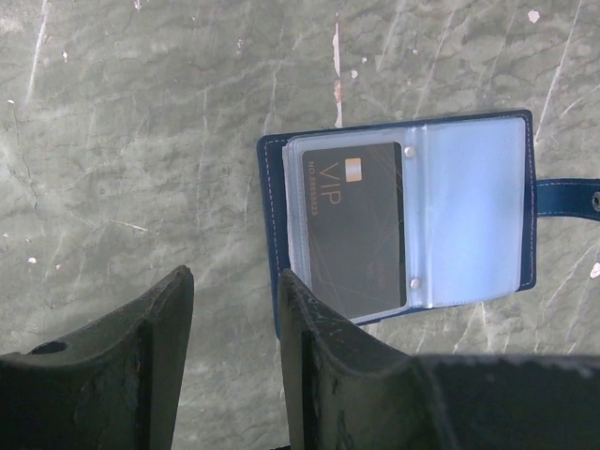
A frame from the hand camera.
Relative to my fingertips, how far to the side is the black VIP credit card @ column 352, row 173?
Right: 2.1 in.

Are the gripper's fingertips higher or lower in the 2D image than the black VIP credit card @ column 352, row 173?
Lower.

